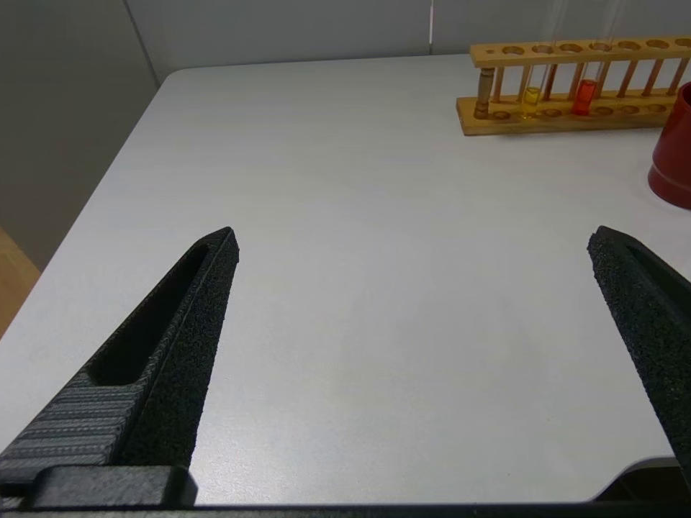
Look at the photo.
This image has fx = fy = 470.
Would you say the yellow tube at [530, 99] sits under 38 centimeters away from the camera? Return a boolean.

false

What is the true 3D distance from the yellow tube at [530, 99] to the red tube at [583, 97]?

5.4 centimeters

Estimate how far from the lens the red tube at [583, 97] is.

47.2 centimeters

Pick the nearer of point [205, 157] and point [253, 329].

point [253, 329]

